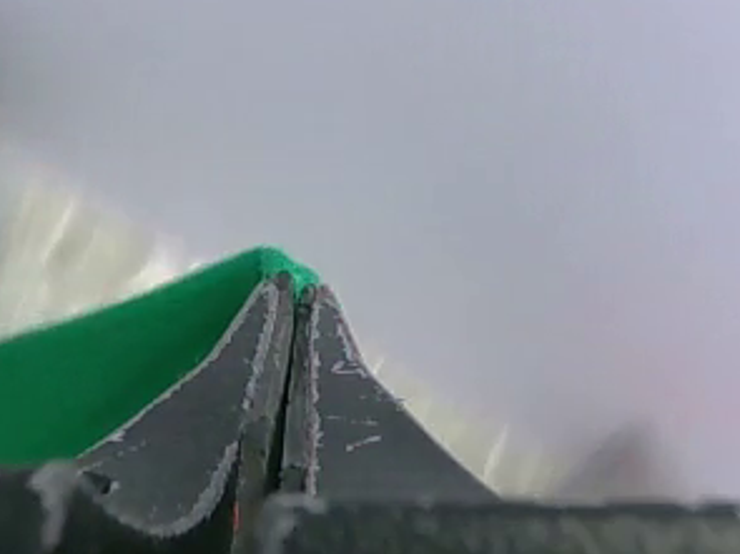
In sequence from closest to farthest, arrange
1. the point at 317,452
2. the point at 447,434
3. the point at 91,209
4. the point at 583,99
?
the point at 317,452 → the point at 583,99 → the point at 91,209 → the point at 447,434

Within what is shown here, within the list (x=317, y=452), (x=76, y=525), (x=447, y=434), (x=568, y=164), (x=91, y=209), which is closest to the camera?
(x=76, y=525)

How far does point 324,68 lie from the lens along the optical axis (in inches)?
22.48

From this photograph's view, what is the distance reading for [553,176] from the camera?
2.065 ft

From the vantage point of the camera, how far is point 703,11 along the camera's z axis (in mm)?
516

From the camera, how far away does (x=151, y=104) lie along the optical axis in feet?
1.984

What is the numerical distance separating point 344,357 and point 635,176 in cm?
54.4

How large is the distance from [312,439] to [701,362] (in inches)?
29.49

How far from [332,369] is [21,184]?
59.0 centimetres

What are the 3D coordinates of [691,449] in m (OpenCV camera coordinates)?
(0.286, 0.153, 0.899)

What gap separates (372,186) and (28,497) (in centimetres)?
62.1

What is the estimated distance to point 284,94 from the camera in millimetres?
590

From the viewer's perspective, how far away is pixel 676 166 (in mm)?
614

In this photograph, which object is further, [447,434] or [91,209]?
[447,434]

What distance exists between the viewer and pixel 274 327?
0.402ft

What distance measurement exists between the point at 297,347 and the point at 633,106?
1.640 ft

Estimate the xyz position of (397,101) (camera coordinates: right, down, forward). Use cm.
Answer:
(1.7, -10.6, 58.7)

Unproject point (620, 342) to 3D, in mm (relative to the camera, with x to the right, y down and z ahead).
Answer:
(194, 49, 774)

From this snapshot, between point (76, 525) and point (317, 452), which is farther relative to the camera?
point (317, 452)

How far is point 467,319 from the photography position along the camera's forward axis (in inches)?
30.11

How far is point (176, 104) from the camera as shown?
0.603m

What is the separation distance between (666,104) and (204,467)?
1.763 feet

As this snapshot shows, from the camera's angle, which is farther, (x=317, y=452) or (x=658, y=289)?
(x=658, y=289)
